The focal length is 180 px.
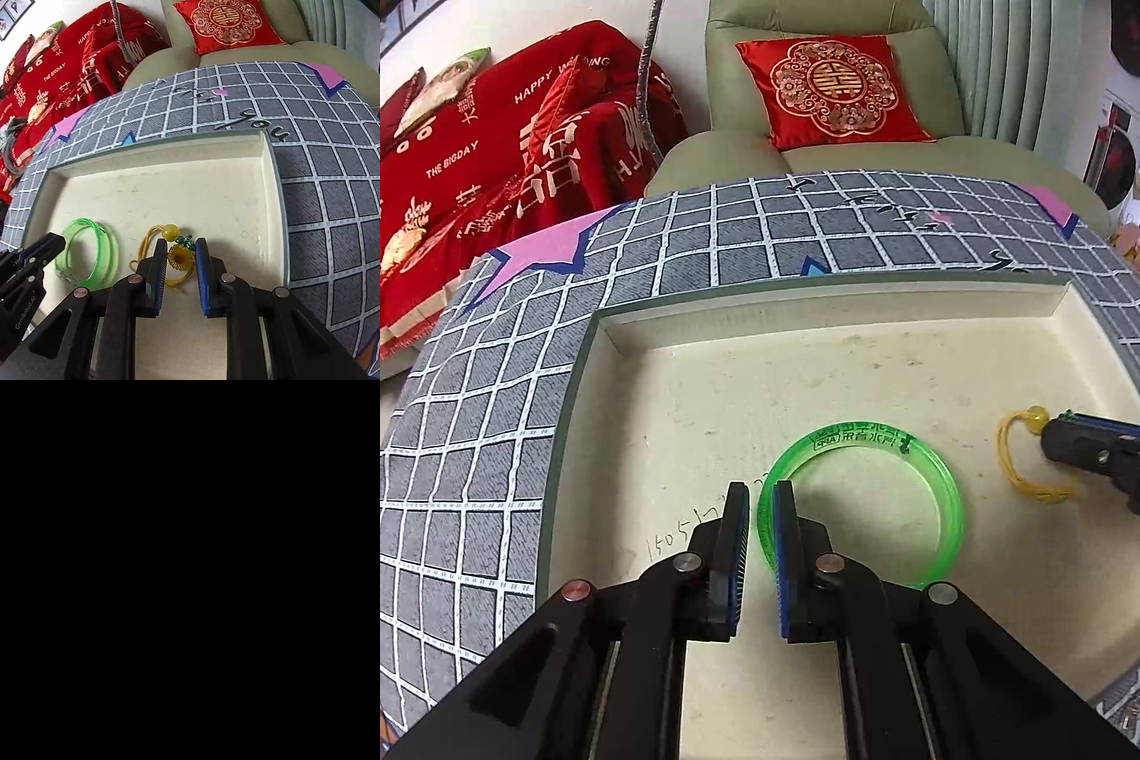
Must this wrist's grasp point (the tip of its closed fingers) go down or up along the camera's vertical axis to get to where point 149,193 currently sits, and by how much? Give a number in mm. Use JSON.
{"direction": "up", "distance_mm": 40}

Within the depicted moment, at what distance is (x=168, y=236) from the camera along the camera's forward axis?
12.9 centimetres

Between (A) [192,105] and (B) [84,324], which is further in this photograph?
(A) [192,105]

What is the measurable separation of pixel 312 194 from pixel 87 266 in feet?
0.729

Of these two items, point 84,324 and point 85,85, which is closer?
point 84,324

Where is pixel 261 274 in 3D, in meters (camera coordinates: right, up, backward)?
(0.052, -0.060, -0.112)

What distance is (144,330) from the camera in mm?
108

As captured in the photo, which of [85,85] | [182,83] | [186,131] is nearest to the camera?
[186,131]

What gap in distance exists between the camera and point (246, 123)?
187mm

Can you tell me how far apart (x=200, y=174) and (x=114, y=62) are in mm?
747

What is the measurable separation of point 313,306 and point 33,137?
5.046 ft

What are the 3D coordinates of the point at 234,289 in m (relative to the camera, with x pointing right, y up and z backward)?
(0.020, -0.043, -0.068)

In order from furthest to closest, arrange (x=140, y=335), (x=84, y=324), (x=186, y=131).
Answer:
(x=186, y=131) > (x=140, y=335) > (x=84, y=324)

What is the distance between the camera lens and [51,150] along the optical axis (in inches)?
12.45

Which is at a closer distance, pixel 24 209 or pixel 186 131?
pixel 186 131

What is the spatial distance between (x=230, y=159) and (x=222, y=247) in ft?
0.265

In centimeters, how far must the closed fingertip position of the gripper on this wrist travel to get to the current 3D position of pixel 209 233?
2.6

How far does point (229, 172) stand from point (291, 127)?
0.315ft

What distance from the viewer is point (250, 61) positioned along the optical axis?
26.6 cm

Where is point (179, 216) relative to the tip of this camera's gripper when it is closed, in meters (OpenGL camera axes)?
(-0.003, 0.022, -0.024)

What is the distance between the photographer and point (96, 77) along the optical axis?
0.601 metres

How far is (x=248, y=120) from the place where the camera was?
18.9cm

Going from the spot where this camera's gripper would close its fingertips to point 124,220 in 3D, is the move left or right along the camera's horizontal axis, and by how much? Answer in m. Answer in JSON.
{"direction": "left", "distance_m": 0.056}

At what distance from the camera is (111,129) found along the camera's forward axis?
10.18 inches

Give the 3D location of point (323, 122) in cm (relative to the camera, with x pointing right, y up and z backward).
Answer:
(16.5, 8.5, -16.3)

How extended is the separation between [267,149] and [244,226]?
0.062 metres

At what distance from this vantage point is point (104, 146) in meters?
0.242
